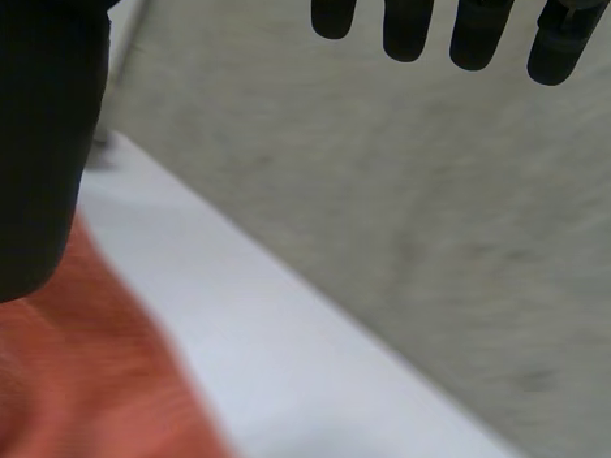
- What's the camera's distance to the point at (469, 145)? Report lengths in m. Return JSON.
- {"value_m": 0.540}
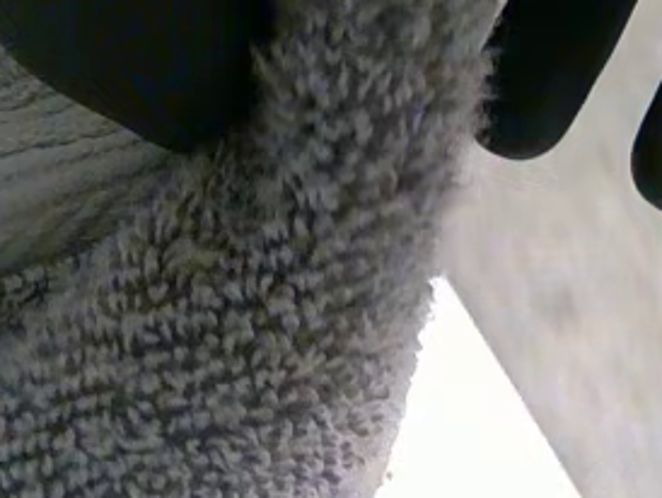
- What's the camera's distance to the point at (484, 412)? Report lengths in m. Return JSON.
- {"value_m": 0.710}
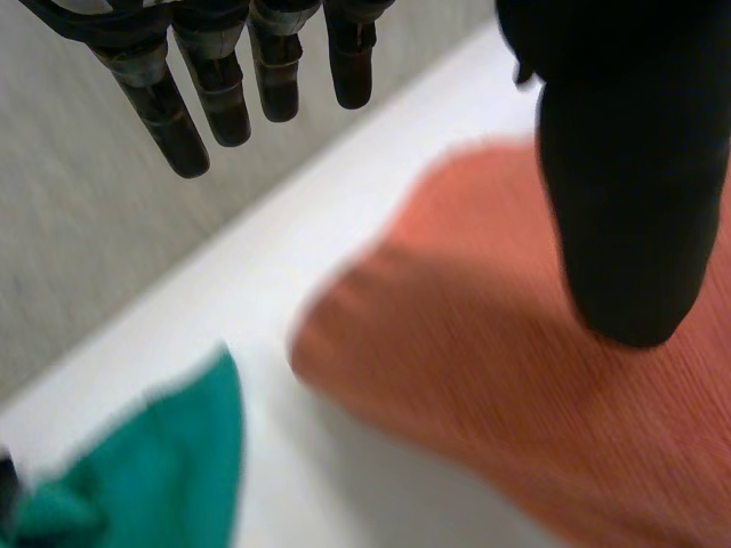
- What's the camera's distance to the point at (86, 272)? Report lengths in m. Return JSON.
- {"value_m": 0.544}
